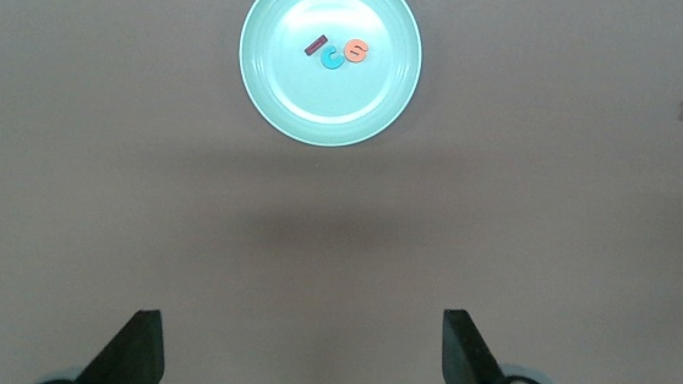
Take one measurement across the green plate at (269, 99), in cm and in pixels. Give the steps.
Physical size ≈ 19.7 cm
Edges: (239, 54), (421, 54)
Apparent size = 421 - 239 = 182 px
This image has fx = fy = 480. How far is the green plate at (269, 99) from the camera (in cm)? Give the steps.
Depth = focal length · physical size / apparent size = 480 · 19.7 / 182 = 52.0 cm
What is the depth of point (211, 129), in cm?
54.9
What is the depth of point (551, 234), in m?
0.575
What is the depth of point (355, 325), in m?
0.595
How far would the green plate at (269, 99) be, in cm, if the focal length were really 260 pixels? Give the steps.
Depth = focal length · physical size / apparent size = 260 · 19.7 / 182 = 28.1 cm
